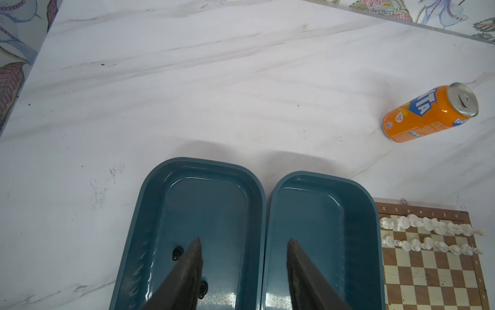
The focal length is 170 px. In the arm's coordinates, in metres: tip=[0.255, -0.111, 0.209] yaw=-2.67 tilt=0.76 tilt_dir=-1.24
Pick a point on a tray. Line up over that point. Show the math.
Tray: at (203, 198)
Spot straight below the gripper: (226, 220)
Offset right in the picture ≈ -0.038 m
Offset up in the picture ≈ 0.033 m
Picture right, in the arm's axes = (cos(yaw), sin(yaw)) = (cos(-2.67), sin(-2.67)) = (-0.891, -0.454)
Picture up, in the arm's axes = (-sin(yaw), cos(yaw)) = (0.454, -0.891)
Move = offset right · picture right + offset up · picture up = -0.038 · (-0.891, -0.454) + 0.033 · (0.454, -0.891) = (0.049, -0.012) m
Target = tip + move = (0.255, -0.111) + (0.049, -0.012) = (0.304, -0.123) m
Length of the move = √(0.049² + (-0.012)²) = 0.050 m
Lined up before the move (within 0.02 m)? 0.050 ≥ 0.02, so no
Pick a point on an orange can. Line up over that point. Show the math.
Orange can: at (444, 108)
Spot straight below the gripper: (226, 220)
Offset right in the picture ≈ 0.326 m
Offset up in the picture ≈ 0.156 m
Picture right, in the arm's axes = (cos(yaw), sin(yaw)) = (cos(-2.67), sin(-2.67)) = (-0.891, -0.454)
Picture up, in the arm's axes = (-sin(yaw), cos(yaw)) = (0.454, -0.891)
Move = offset right · picture right + offset up · picture up = 0.326 · (-0.891, -0.454) + 0.156 · (0.454, -0.891) = (-0.220, -0.287) m
Target = tip + move = (0.255, -0.111) + (-0.220, -0.287) = (0.035, -0.398) m
Length of the move = √((-0.220)² + (-0.287)²) = 0.362 m
Lined up before the move (within 0.02 m)? 0.362 ≥ 0.02, so no
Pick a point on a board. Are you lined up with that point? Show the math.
Board: at (432, 279)
Spot straight below the gripper: (226, 220)
Offset right in the picture ≈ 0.347 m
Offset up in the picture ≈ -0.090 m
Picture right, in the arm's axes = (cos(yaw), sin(yaw)) = (cos(-2.67), sin(-2.67)) = (-0.891, -0.454)
Picture up, in the arm's axes = (-sin(yaw), cos(yaw)) = (0.454, -0.891)
Move = offset right · picture right + offset up · picture up = 0.347 · (-0.891, -0.454) + (-0.090) · (0.454, -0.891) = (-0.350, -0.077) m
Target = tip + move = (0.255, -0.111) + (-0.350, -0.077) = (-0.095, -0.188) m
Length of the move = √((-0.350)² + (-0.077)²) = 0.358 m
Lined up (within 0.02 m)? 0.358 ≥ 0.02, so no
